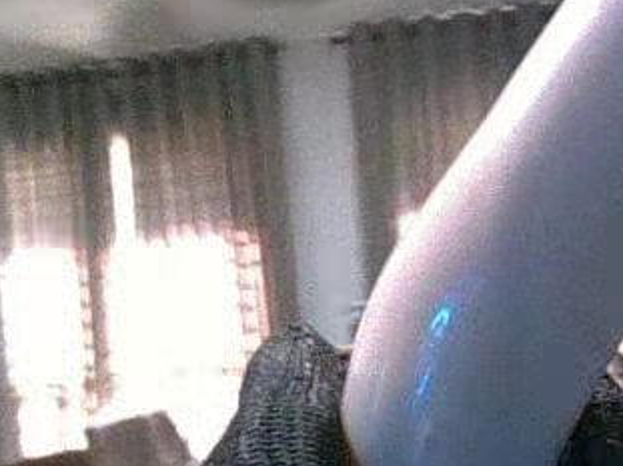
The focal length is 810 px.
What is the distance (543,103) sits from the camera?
69 mm

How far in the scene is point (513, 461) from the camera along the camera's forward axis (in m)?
0.07

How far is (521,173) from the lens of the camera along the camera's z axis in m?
0.07

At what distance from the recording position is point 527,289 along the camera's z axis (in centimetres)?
6.6

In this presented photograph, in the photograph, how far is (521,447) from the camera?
0.215 feet

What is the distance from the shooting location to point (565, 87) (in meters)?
0.07

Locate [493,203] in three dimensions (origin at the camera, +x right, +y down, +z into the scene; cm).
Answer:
(1.5, -0.2, 6.8)

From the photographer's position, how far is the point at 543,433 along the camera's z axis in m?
0.07

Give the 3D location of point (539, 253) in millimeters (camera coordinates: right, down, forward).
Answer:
(19, 2, 66)

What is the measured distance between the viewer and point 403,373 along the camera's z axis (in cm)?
6.9

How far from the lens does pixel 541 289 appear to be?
6.6 centimetres
